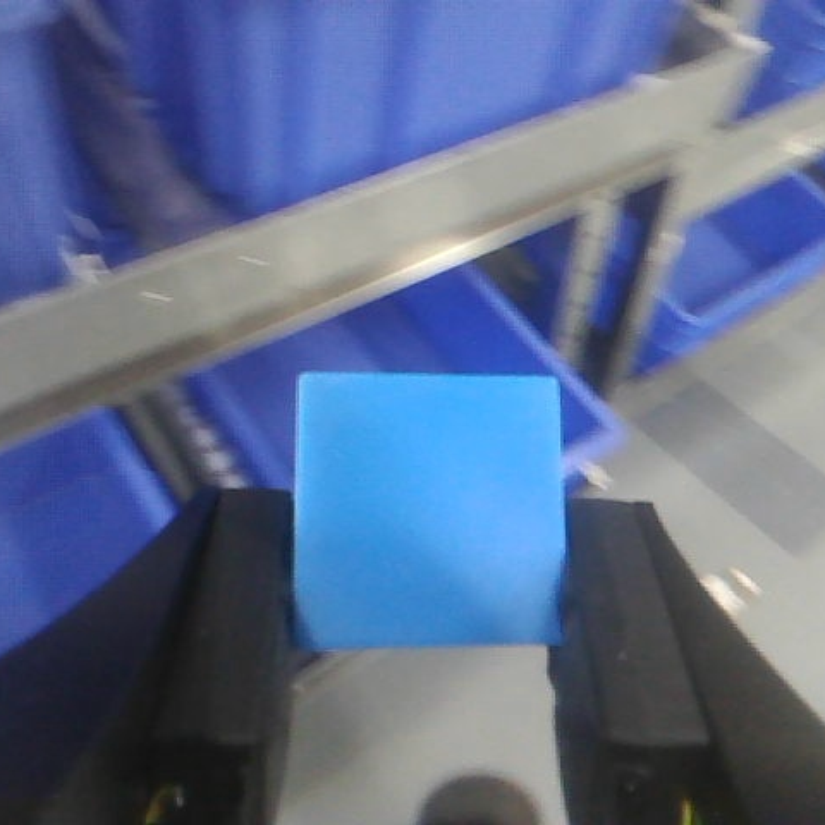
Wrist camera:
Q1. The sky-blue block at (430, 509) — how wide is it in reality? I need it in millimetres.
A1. The sky-blue block at (430, 509): about 37 mm.

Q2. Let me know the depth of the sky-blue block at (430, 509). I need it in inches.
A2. Somewhere near 4.6 in.

